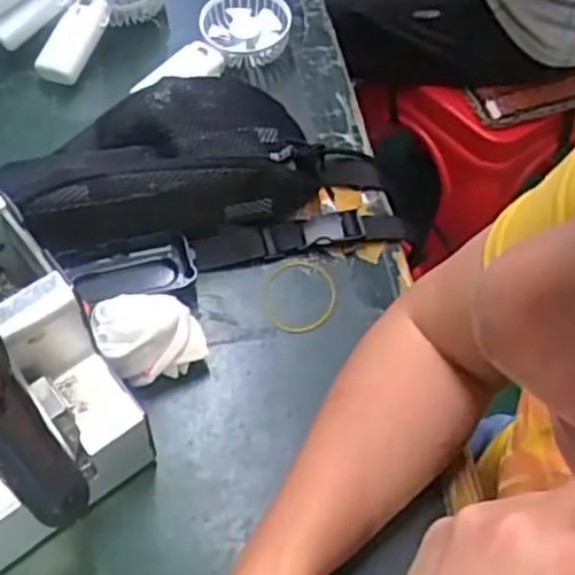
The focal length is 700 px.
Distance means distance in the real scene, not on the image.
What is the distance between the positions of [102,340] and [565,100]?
0.723 meters

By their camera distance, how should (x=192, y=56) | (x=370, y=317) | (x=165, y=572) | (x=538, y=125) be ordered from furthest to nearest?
1. (x=538, y=125)
2. (x=192, y=56)
3. (x=370, y=317)
4. (x=165, y=572)

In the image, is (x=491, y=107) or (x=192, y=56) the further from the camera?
(x=491, y=107)

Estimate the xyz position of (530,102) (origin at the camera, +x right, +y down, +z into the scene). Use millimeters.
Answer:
(309, -238, 942)

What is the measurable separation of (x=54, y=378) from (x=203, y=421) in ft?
0.400

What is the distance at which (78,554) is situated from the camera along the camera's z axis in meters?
0.446

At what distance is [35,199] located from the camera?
512 mm

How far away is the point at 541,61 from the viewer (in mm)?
928

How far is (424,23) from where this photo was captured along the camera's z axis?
896 millimetres

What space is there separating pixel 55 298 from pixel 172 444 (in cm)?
15.9

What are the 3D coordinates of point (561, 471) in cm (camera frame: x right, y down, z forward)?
(12.2, 8.2, 33.9)

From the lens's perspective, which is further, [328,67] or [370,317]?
[328,67]

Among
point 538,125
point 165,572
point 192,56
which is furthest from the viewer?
point 538,125

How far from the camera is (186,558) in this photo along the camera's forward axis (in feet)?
1.499

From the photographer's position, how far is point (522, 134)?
946mm

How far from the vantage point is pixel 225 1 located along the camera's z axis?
2.245 ft

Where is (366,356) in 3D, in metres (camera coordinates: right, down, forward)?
(0.051, 0.045, 0.478)

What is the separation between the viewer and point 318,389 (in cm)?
52.1

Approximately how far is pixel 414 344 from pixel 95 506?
0.773ft

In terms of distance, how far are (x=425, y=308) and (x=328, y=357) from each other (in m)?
0.092

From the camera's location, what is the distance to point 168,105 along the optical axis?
1.896ft

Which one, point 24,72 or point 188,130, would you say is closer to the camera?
point 188,130
